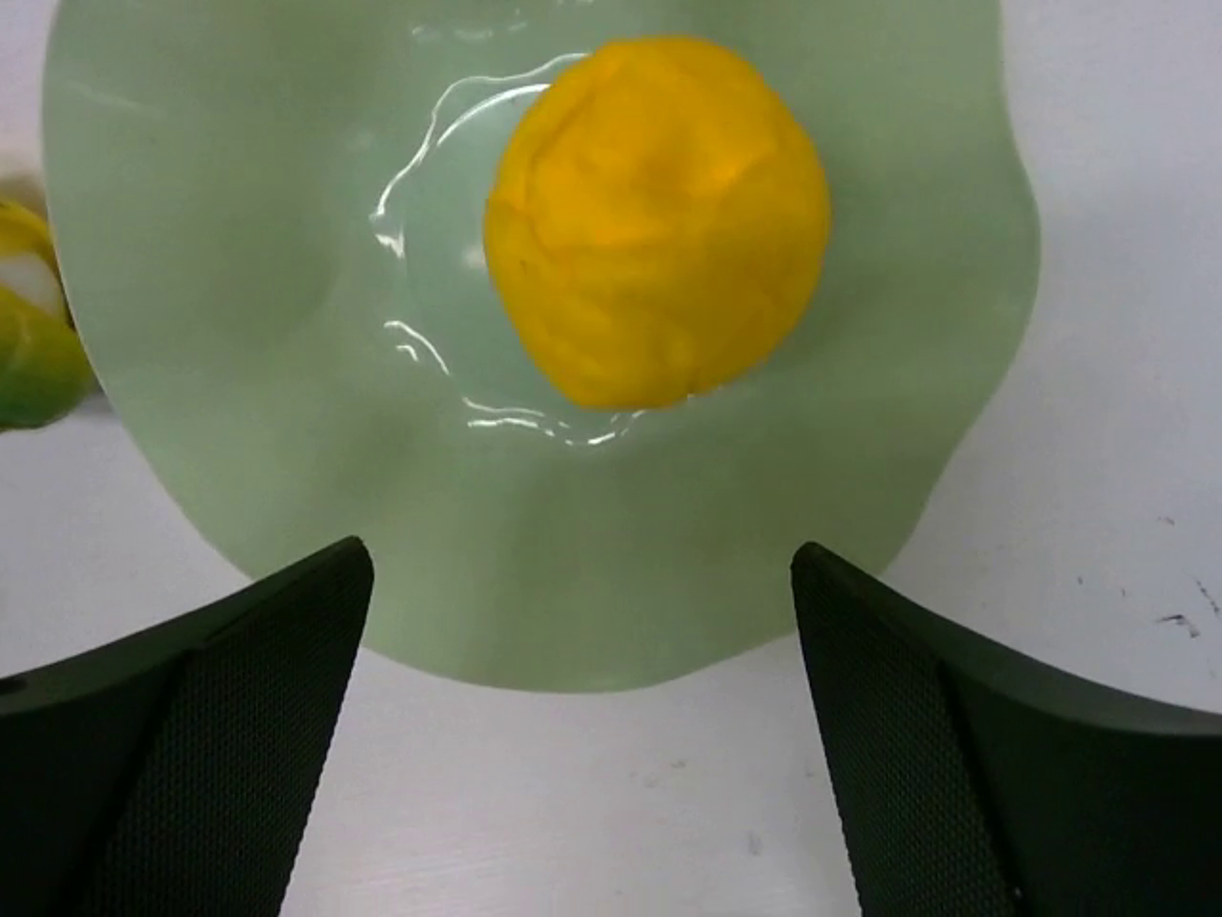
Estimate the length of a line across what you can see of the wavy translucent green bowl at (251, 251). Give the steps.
Actual size ≈ 22.0 cm
Opposite edges: (86, 345), (1018, 345)
Apparent size = 1018 - 86 = 932 px
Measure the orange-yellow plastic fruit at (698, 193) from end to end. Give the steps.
Actual size ≈ 7.7 cm
Opposite edges: (509, 312), (803, 128)
Apparent size = sqrt((803 - 509)^2 + (312 - 128)^2) = 347 px
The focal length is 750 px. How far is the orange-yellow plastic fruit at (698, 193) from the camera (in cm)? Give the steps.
Depth = focal length * actual size / apparent size = 750 * 7.7 / 347 = 16.6 cm
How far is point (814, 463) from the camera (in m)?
0.197
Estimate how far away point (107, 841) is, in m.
0.074
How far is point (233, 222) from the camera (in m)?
0.192
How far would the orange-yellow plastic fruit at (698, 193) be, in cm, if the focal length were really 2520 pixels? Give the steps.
Depth = focal length * actual size / apparent size = 2520 * 7.7 / 347 = 55.9 cm
